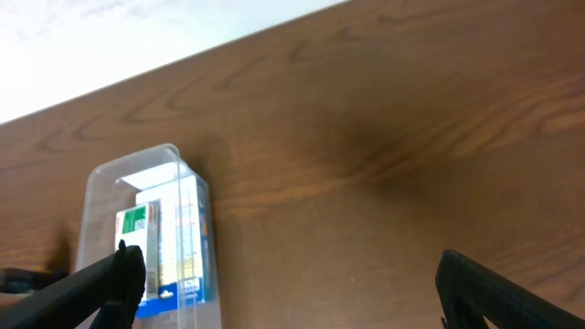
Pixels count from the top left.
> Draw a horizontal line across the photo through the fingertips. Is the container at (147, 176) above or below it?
Above
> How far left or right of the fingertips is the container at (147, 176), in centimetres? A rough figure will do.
21 centimeters left
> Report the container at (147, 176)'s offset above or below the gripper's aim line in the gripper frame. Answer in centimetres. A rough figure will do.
12 centimeters down
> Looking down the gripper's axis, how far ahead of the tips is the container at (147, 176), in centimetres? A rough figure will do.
Around 30 centimeters
